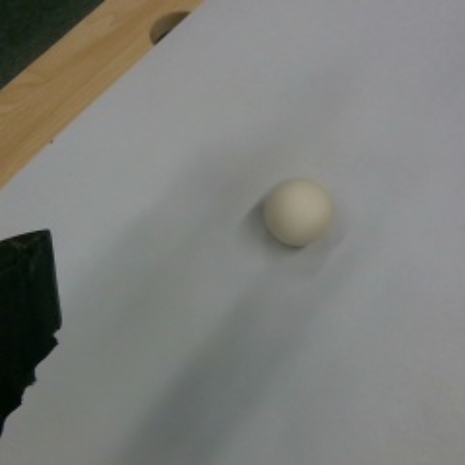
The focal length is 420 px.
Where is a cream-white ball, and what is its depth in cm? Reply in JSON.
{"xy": [297, 202], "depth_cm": 23.5}
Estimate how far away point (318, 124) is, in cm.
29.7
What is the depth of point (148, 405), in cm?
23.3
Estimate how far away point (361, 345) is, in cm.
23.7
